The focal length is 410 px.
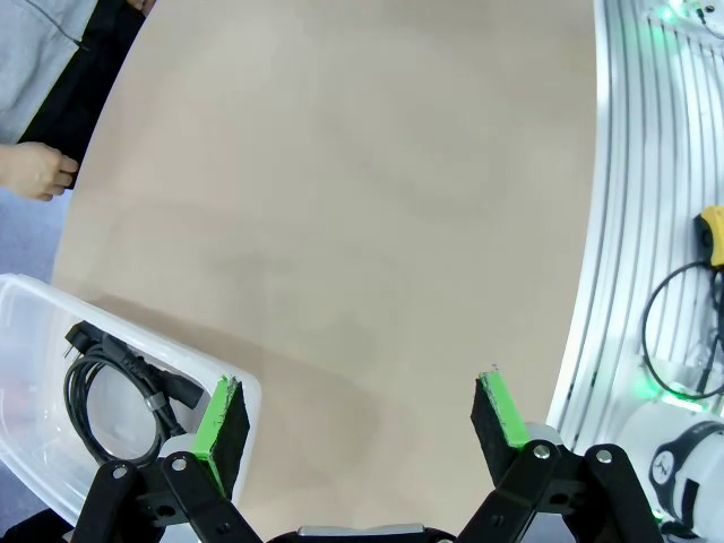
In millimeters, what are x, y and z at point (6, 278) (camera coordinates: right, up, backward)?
(-371, -1, -313)

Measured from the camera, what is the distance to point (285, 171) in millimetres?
395

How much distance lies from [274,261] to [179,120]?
215mm

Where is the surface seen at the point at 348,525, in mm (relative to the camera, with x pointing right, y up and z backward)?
(-12, -241, -350)

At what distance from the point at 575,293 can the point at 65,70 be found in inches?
30.40

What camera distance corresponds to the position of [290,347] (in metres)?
0.376

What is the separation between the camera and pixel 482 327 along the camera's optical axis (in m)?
0.353

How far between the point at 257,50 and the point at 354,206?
0.232 meters

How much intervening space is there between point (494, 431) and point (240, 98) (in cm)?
42.4

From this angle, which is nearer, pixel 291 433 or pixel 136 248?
pixel 291 433

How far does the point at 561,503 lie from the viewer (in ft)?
0.298

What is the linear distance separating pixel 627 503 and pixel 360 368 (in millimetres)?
303

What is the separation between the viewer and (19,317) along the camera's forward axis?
0.348m

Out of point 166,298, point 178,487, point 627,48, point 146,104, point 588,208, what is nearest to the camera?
point 178,487

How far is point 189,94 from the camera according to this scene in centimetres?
42.5

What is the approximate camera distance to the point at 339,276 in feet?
1.235

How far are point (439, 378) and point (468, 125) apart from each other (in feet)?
0.794

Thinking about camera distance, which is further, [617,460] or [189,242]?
[189,242]

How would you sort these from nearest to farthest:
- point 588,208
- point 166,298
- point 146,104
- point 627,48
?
point 588,208 → point 166,298 → point 146,104 → point 627,48

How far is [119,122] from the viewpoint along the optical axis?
1.437 feet

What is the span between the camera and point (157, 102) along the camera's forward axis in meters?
0.431

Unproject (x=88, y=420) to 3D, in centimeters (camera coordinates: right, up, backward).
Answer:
(-31.3, -16.3, -37.8)

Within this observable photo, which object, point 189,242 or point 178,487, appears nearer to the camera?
point 178,487
